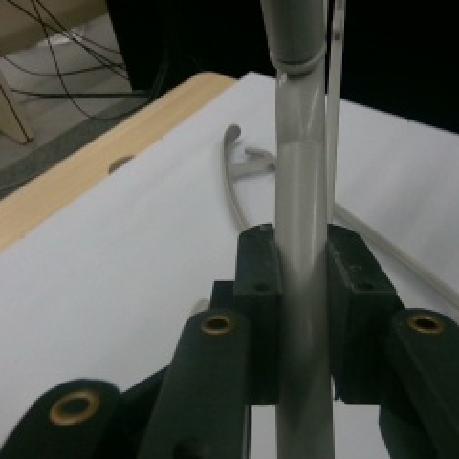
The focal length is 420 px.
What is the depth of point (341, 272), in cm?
8.4
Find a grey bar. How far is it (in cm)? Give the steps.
Location: (303, 230)
Opposite edges: (274, 229), (326, 229)
Span in the image = 326 - 274 = 52 px
True span ~ 1.3 cm
Depth = focal length * true span / span in the image = 420 * 1.3 / 52 = 10.5 cm
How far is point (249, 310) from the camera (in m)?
0.078
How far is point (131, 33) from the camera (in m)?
1.364
